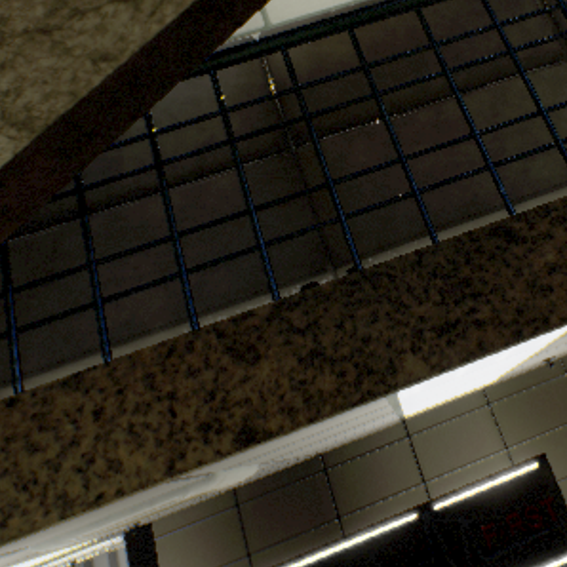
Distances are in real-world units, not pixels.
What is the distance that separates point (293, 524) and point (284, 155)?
19.9 feet

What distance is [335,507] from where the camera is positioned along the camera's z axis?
23.9 feet

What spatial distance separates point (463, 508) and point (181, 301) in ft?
19.5

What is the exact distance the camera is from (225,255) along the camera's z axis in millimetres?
1932

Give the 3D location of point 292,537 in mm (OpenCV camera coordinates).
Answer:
(187, 2658, 7325)

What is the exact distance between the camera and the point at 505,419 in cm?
709

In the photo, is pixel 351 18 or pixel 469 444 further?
pixel 469 444

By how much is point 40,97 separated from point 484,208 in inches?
50.8

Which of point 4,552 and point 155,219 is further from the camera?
point 4,552

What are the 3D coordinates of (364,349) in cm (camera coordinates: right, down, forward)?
(20, 15, 152)

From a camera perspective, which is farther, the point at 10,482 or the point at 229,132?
the point at 229,132

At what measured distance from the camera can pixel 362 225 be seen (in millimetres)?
1950

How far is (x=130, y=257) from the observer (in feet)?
6.82

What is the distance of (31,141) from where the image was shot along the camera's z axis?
168 cm

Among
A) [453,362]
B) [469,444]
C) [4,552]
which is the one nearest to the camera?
[453,362]

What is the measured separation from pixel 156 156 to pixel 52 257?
450 mm

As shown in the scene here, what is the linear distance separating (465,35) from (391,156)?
1.69 ft

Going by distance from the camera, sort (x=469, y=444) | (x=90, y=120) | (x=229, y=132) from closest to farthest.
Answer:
1. (x=90, y=120)
2. (x=229, y=132)
3. (x=469, y=444)

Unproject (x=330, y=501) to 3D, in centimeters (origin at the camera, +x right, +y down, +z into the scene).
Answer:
(59, 233, 732)

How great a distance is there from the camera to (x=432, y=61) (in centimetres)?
206

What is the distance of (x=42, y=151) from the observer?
1.73m

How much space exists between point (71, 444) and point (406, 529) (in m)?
6.15

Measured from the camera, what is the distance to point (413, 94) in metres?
2.04
